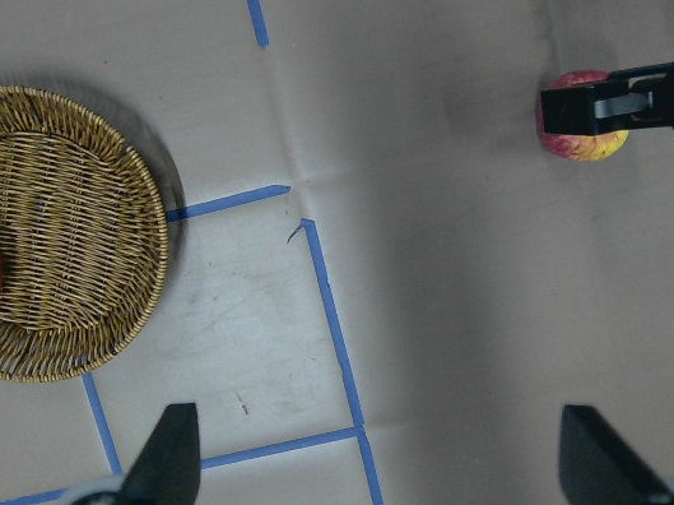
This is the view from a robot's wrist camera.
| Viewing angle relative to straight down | 13° |
